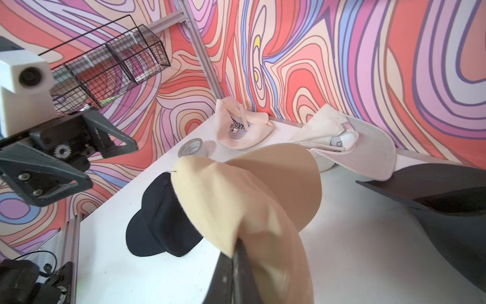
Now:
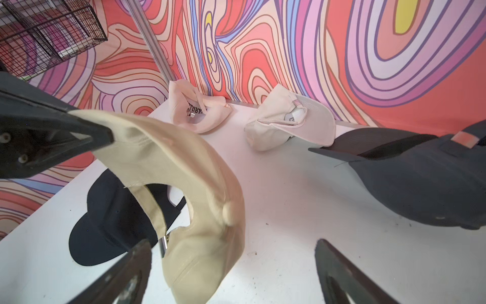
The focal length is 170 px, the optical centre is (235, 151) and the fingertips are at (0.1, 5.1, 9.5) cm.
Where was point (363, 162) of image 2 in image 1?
[427, 213]
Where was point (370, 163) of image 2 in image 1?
[437, 216]
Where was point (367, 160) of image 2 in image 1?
[433, 212]
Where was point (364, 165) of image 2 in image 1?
[427, 217]
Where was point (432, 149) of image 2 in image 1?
out of view
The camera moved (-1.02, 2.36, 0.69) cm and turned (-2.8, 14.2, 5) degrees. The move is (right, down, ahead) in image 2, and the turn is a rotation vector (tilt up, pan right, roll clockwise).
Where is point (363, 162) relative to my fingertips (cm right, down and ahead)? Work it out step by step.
In image 1: (427, 213)
Lens distortion: small, but non-square pixels can throw off triangulation
Estimated depth ≈ 23.7 cm
Right of the camera = (x - centre x) · depth / focal length = (363 - 235) · 23.7 / 170 = 17.8 cm
Down from the camera = (y - centre y) · depth / focal length = (162 - 151) · 23.7 / 170 = 1.5 cm
Offset = (right, down, depth) - fingertips = (17.8, 1.5, 23.7) - (0.1, 5.1, 9.5) = (17.7, -3.6, 14.2) cm
Between the fingers? no
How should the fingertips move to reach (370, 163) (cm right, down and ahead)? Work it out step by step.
In image 1: (437, 216)
Lens distortion: small, but non-square pixels can throw off triangulation
Estimated depth ≈ 22.6 cm
Right of the camera ≈ 18.1 cm
Down from the camera ≈ 1.4 cm
Offset = (right, down, depth) - fingertips = (18.1, 1.4, 22.6) - (0.1, 5.1, 9.5) = (18.0, -3.7, 13.1) cm
Between the fingers? no
